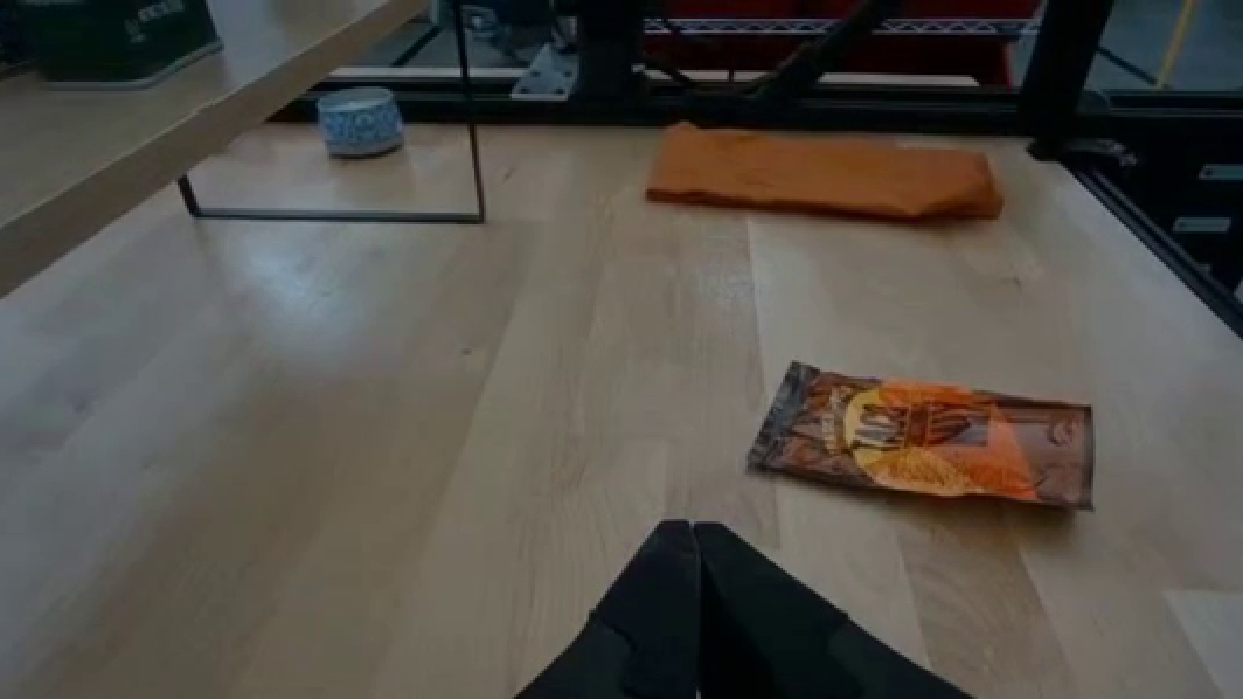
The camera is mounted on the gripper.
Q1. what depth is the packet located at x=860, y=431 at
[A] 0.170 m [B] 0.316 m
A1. B

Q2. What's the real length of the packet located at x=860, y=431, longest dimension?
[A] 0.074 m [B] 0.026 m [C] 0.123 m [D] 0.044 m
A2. C

